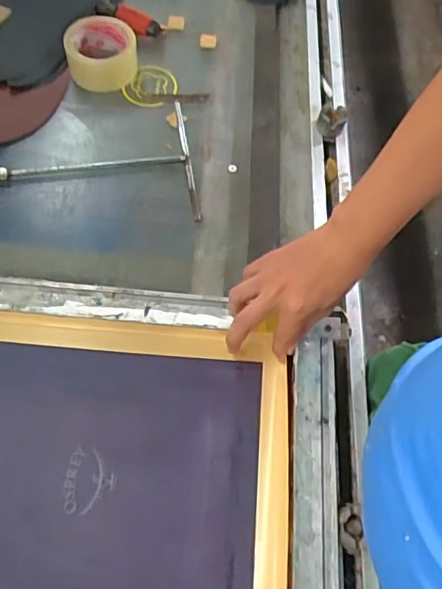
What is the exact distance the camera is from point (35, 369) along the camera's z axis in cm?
54.8

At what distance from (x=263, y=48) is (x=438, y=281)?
840mm

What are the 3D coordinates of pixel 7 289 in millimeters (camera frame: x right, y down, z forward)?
(-229, -5, 555)

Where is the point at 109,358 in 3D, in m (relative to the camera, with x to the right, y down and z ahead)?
(-0.119, 0.068, 0.556)

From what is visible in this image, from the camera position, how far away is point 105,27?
0.71 metres

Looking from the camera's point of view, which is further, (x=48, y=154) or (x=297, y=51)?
(x=297, y=51)

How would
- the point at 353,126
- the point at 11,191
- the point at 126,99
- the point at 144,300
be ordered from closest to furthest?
the point at 144,300
the point at 11,191
the point at 126,99
the point at 353,126

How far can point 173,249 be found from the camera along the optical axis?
0.65 metres

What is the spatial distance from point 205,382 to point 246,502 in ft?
0.40

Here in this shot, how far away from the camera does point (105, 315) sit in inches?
21.68

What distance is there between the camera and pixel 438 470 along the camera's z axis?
291 millimetres

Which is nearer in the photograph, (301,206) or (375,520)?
(375,520)

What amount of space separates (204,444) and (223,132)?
422 millimetres

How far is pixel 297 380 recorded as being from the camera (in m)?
0.54

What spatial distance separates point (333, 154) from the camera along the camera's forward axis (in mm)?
710

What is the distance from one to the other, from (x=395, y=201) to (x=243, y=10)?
0.56 m

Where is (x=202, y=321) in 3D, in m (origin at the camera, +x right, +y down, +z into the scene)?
(-0.019, 0.028, 0.554)

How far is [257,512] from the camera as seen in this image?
20.43 inches

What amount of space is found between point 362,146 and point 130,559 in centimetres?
153.3

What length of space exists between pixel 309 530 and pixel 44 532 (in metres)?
0.24

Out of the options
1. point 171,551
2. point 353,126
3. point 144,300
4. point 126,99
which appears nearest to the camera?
point 171,551

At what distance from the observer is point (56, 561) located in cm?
47.5

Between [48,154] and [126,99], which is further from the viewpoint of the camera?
[126,99]
